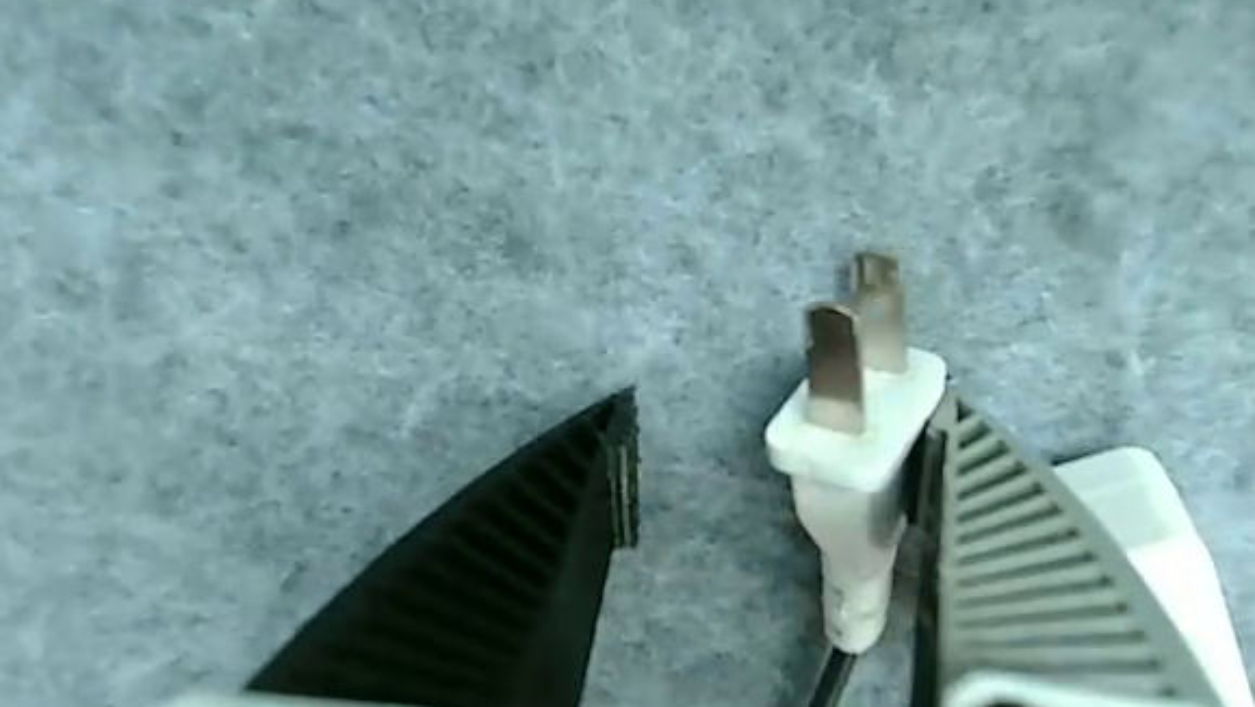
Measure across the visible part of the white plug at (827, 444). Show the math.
Real span ≈ 1.6 cm
Endpoints: (768, 429), (905, 464)
Apparent span = √((905 − 768)² + (464 − 429)²) = 141 px
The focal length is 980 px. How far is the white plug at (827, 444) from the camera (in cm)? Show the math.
Distance = focal length × real span ÷ apparent span = 980 × 1.6 ÷ 141 = 11.1 cm
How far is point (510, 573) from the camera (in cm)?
9.8
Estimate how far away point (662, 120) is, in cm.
13.1
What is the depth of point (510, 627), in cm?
9.2
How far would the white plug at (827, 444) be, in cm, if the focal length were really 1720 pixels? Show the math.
Distance = focal length × real span ÷ apparent span = 1720 × 1.6 ÷ 141 = 19.5 cm
